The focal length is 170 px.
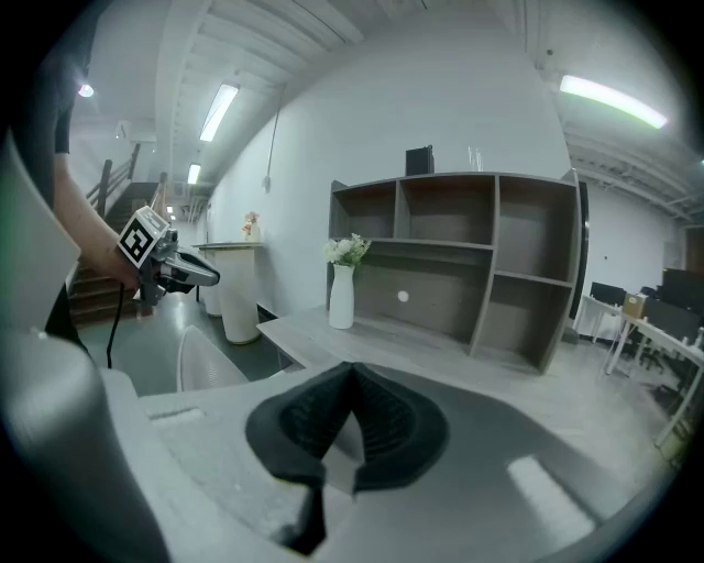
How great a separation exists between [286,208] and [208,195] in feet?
14.971

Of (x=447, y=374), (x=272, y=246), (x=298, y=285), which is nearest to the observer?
(x=447, y=374)

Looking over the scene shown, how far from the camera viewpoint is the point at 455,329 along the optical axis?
0.572 metres

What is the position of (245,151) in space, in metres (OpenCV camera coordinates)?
(-1.480, -1.798, 1.714)

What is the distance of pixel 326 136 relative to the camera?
0.876m

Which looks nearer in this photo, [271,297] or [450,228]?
[450,228]

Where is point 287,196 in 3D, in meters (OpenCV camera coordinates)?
(-0.507, -0.660, 1.167)

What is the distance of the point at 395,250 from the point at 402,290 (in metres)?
0.178

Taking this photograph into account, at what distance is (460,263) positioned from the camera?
0.538 meters

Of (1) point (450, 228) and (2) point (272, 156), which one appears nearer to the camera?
(1) point (450, 228)

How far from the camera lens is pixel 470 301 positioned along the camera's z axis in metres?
0.535

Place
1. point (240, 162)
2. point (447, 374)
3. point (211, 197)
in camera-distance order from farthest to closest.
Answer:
point (211, 197)
point (240, 162)
point (447, 374)

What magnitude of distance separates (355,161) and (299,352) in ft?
3.037

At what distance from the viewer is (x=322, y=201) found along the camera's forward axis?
3.106 ft

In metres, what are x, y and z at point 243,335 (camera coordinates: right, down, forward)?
(-0.830, 0.423, 1.100)

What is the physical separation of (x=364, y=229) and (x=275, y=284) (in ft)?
3.319

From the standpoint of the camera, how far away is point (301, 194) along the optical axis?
105.9cm

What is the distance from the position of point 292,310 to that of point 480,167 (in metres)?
1.435

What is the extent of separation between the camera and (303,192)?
1049 millimetres

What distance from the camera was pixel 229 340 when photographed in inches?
42.66

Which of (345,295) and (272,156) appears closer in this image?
(345,295)

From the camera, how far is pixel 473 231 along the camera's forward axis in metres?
0.497

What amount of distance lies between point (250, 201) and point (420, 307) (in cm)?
201.3
